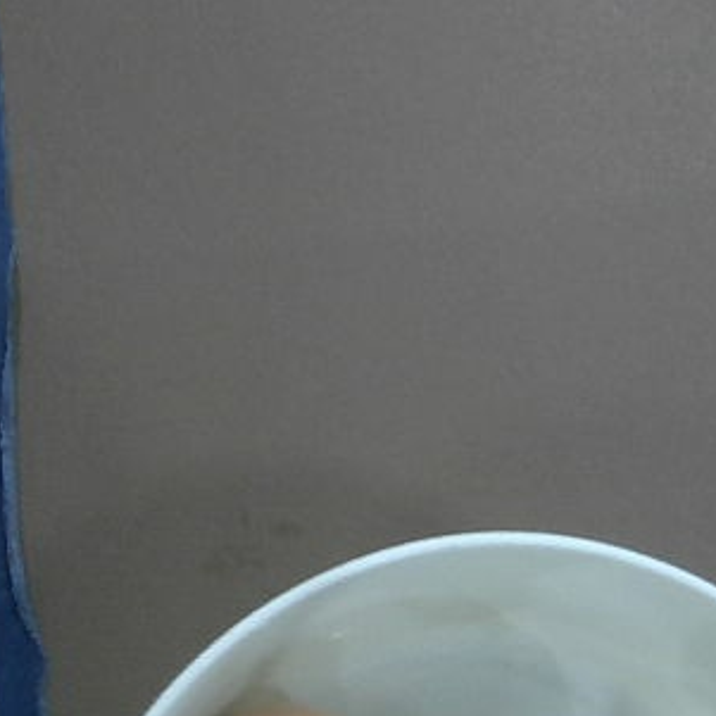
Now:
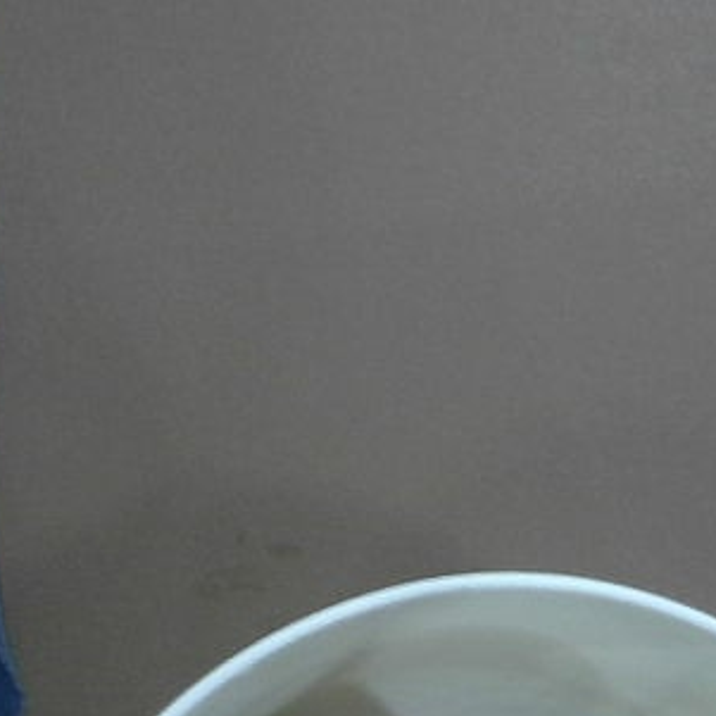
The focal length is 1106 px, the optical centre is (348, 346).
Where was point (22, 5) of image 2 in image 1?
[46, 29]
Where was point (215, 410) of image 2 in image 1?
[222, 401]
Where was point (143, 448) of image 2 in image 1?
[157, 436]
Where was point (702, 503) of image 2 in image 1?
[666, 489]
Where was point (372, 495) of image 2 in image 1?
[366, 480]
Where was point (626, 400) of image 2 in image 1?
[597, 395]
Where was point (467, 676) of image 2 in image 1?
[452, 643]
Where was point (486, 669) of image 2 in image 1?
[469, 636]
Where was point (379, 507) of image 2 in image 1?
[372, 491]
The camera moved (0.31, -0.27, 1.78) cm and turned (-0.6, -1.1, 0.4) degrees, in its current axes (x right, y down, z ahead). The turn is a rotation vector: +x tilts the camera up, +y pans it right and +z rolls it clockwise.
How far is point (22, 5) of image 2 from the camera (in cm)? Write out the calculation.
Same point in image 1: (46, 29)
Lens distortion: small
Corrected for the turn = (46, 29) rotated by (0.6, 1.1, -0.4) degrees = (66, 20)
Disparity in x = 66 - 22 = 44 px
Pixels from centre = 66 - 348 = -282 px
Depth = (focal length · move right - pixels from centre · move ahead) / disparity = (1106 · 0.31 - (-282) · 1.78) / 44 = (342.86 - (-501.96)) / 44 = 844.82 / 44 = 19.2 cm
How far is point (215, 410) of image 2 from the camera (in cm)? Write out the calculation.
Same point in image 1: (222, 401)
Lens distortion: small
Corrected for the turn = (222, 401) rotated by (0.6, 1.1, -0.4) degrees = (244, 390)
Disparity in x = 244 - 215 = 29 px
Pixels from centre = 244 - 348 = -104 px
Depth = (focal length · move right - pixels from centre · move ahead) / disparity = (1106 · 0.31 - (-104) · 1.78) / 29 = (342.86 - (-185.12)) / 29 = 527.98 / 29 = 18.2 cm
